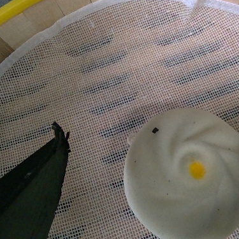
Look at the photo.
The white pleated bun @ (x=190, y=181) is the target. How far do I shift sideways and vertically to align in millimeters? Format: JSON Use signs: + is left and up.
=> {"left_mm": -6, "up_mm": -4}
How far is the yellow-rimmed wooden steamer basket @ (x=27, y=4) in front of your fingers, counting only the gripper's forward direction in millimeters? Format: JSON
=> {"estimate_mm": 49}
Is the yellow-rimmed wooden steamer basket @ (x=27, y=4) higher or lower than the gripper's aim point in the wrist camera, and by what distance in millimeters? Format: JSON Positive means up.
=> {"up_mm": 44}
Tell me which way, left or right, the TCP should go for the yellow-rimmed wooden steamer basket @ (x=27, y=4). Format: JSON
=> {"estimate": "left"}
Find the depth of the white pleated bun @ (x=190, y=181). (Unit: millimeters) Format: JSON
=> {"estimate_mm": 90}
